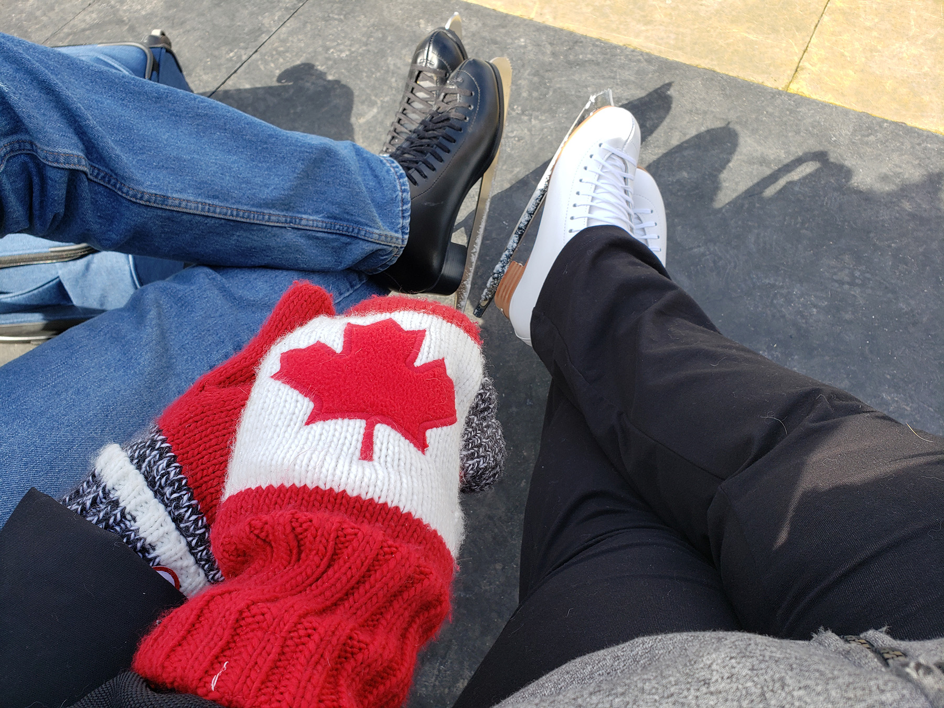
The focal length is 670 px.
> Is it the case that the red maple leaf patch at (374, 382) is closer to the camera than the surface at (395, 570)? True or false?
false
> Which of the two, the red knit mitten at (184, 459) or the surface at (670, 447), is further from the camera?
the surface at (670, 447)
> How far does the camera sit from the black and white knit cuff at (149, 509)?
roughly 14.9 inches
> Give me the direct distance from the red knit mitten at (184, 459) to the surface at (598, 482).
roughly 12.7 inches
